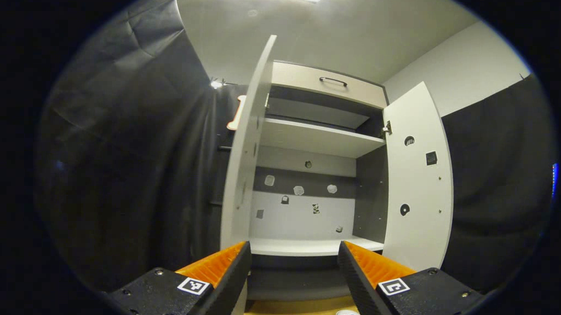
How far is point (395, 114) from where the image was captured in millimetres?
515

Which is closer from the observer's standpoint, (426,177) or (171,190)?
(426,177)

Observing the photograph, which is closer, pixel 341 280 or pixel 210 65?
pixel 341 280

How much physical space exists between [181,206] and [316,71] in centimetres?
97.5

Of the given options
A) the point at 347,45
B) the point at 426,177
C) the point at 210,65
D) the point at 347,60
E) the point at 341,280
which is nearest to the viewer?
the point at 426,177

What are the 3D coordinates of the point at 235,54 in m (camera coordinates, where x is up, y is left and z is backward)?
(1.376, 0.556, -1.677)

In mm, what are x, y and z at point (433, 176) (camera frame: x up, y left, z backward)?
(-48, -391, -320)

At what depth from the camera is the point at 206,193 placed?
0.882 meters

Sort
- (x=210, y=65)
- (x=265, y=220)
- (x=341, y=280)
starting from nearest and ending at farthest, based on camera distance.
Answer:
1. (x=341, y=280)
2. (x=265, y=220)
3. (x=210, y=65)

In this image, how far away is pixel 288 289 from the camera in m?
0.423

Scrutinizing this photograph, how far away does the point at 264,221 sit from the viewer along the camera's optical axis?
687mm

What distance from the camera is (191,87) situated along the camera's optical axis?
786 millimetres

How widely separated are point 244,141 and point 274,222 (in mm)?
568

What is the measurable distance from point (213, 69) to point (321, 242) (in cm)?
239.4

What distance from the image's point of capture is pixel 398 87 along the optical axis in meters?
1.658

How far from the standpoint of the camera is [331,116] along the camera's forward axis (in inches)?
29.32

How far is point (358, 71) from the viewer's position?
1.739 meters

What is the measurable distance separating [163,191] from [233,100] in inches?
30.19

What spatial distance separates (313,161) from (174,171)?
2.245ft

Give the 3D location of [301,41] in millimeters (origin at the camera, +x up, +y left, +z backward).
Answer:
(1400, -179, -1465)

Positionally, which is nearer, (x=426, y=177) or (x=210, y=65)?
(x=426, y=177)

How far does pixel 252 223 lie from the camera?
68.1cm

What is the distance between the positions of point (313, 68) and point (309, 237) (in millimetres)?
821
